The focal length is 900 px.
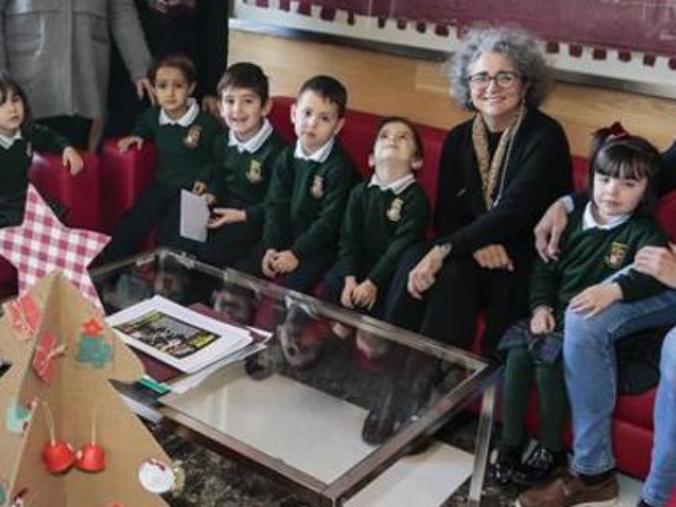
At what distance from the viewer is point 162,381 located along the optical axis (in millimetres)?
1865

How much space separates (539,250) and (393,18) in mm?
1062

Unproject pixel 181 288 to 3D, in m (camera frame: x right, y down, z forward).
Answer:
(-0.41, 0.09, 2.33)

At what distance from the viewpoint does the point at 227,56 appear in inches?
130

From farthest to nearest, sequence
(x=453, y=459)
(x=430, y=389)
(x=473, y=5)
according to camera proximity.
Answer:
(x=473, y=5) → (x=453, y=459) → (x=430, y=389)

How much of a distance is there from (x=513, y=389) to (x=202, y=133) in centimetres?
130

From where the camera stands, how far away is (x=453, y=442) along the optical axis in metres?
2.40

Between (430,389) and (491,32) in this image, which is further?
(491,32)

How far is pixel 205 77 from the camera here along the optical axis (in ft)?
10.3

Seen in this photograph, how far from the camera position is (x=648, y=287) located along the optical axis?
6.79 feet

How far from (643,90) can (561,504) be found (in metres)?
1.20

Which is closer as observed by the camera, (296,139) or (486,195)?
(486,195)

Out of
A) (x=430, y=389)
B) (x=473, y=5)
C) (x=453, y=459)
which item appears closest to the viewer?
(x=430, y=389)

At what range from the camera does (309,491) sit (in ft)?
5.01

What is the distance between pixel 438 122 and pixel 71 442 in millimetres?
1931

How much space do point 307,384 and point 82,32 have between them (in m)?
1.55

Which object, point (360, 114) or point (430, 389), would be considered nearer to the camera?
point (430, 389)

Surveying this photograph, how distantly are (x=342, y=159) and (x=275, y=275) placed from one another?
0.39 m

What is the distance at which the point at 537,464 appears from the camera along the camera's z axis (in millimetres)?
2192

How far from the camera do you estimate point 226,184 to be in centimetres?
282

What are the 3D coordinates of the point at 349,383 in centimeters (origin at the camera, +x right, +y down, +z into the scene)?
(3, 30, 208)

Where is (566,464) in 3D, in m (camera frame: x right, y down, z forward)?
(0.56, 0.52, 2.23)

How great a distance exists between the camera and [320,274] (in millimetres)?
2558
